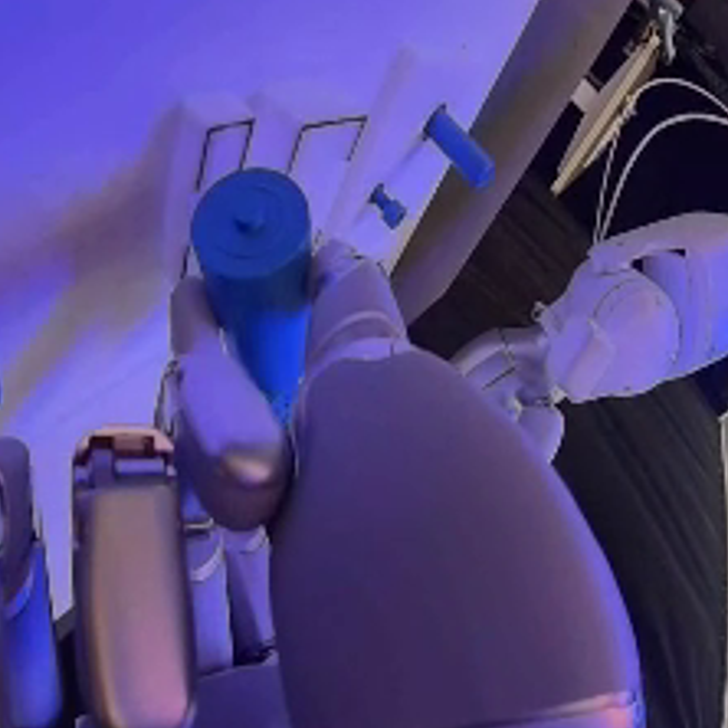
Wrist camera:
### Depth order question: does point (40, 444) come after point (637, 352) going away from the camera?
(A) No (B) Yes
A

### Depth to point (650, 342), please.
(A) 66.4 cm (B) 33.3 cm
B

### I'm trying to figure out if point (372, 24) or point (60, 352) is closer to the camera. Which?
(A) point (60, 352) (B) point (372, 24)
A

### I'm trying to tell which is farther from the camera, point (54, 273) or point (359, 195).
(A) point (359, 195) (B) point (54, 273)
A

### Can you measure point (60, 352) to point (372, 24)?
(A) 15.1 cm (B) 25.3 cm
A

### Determine the distance from point (637, 352) to point (650, 342).
(A) 1.3 cm (B) 2.4 cm
A

### Judging from the image, how far is point (359, 195) from point (54, 273)?
(A) 54.1 cm (B) 16.2 cm (C) 98.7 cm (D) 29.6 cm
B

